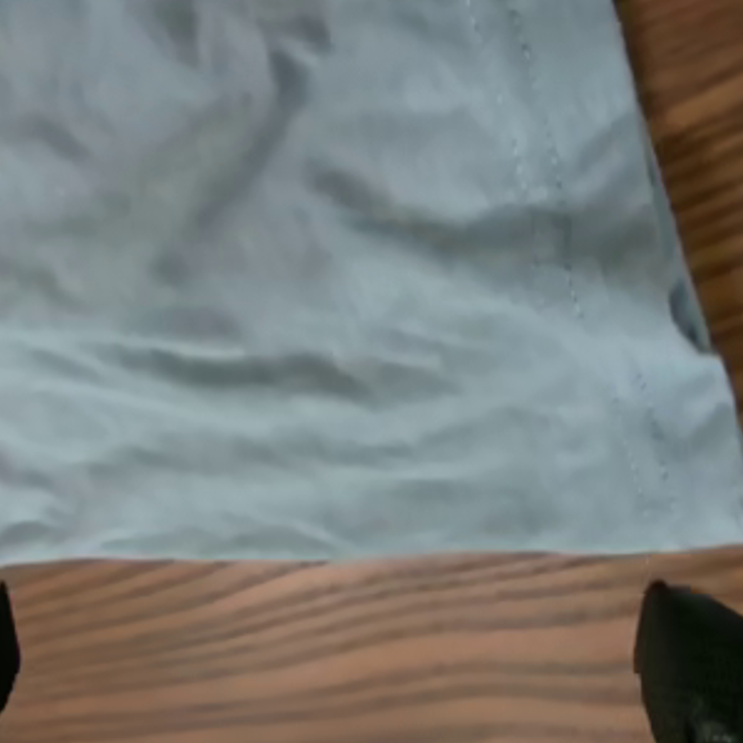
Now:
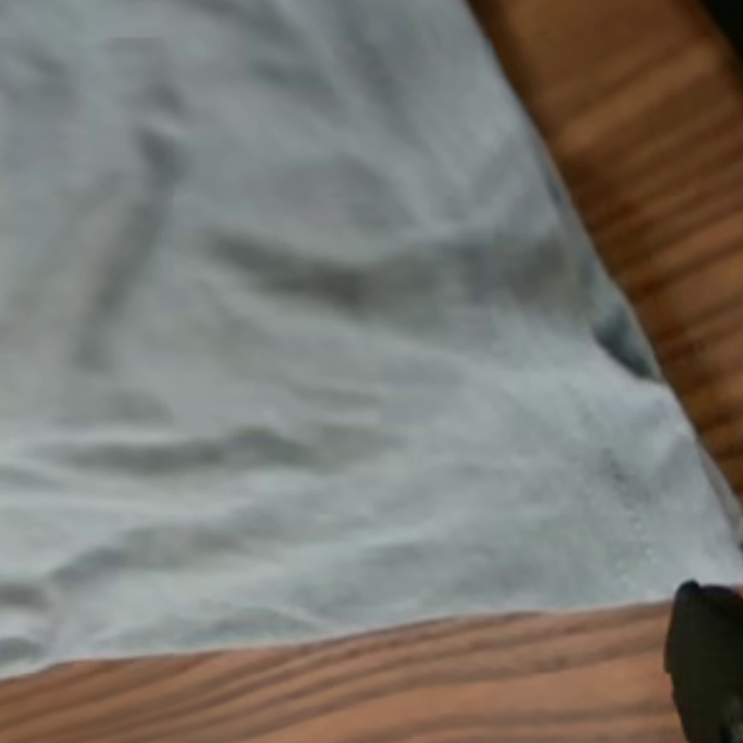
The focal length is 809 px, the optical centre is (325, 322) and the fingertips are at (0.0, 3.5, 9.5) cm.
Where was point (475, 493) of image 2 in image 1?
[518, 437]
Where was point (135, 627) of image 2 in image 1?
[153, 533]
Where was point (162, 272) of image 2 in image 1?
[262, 195]
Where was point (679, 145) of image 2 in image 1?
out of view
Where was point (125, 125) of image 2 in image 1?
[260, 49]
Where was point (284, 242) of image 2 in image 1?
[386, 185]
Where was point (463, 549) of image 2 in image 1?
[494, 490]
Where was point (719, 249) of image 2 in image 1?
out of view
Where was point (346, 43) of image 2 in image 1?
[492, 5]
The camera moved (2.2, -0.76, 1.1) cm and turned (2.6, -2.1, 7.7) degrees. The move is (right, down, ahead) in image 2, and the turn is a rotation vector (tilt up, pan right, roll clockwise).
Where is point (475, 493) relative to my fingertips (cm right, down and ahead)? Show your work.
Same point in image 1: (518, 437)
Lens distortion: small
With the camera's turn undone = (518, 437) rotated by (-2.6, 2.1, -7.7) degrees = (567, 446)
Shift in x = 567 - 475 = 92 px
Pixels from centre = 567 - 325 = 242 px
Depth = (focal length · move right - pixels from centre · move ahead) / shift = (809 · 2.2 - 242 · 1.1) / 92 = (1779.8 - 266.2) / 92 = 1513.6 / 92 = 16.5 cm
Right of the camera = (x - centre x) · depth / focal length = (475 - 325) · 16.5 / 809 = 3.1 cm
Down from the camera = (y - centre y) · depth / focal length = (493 - 322) · 16.5 / 809 = 3.5 cm
From the fingertips = (right, down, depth) - fingertips = (3.1, 3.5, 16.5) - (0.0, 3.5, 9.5) = (3.1, 0.0, 7.0) cm
Between the fingers? no
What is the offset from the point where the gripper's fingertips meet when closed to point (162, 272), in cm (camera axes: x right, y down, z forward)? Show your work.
Same point in image 1: (262, 195)
Lens distortion: small
With the camera's turn undone = (262, 195) rotated by (-2.6, 2.1, -7.7) degrees = (278, 240)
Shift in x = 278 - 162 = 116 px
Pixels from centre = 278 - 325 = -47 px
Depth = (focal length · move right - pixels from centre · move ahead) / shift = (809 · 2.2 - (-47) · 1.1) / 116 = (1779.8 - (-51.7)) / 116 = 1831.5 / 116 = 15.8 cm
Right of the camera = (x - centre x) · depth / focal length = (162 - 325) · 15.8 / 809 = -3.2 cm
Down from the camera = (y - centre y) · depth / focal length = (272 - 322) · 15.8 / 809 = -1.0 cm
From the fingertips = (right, down, depth) - fingertips = (-3.2, -1.0, 15.8) - (0.0, 3.5, 9.5) = (-3.2, -4.5, 6.3) cm
Between the fingers? no
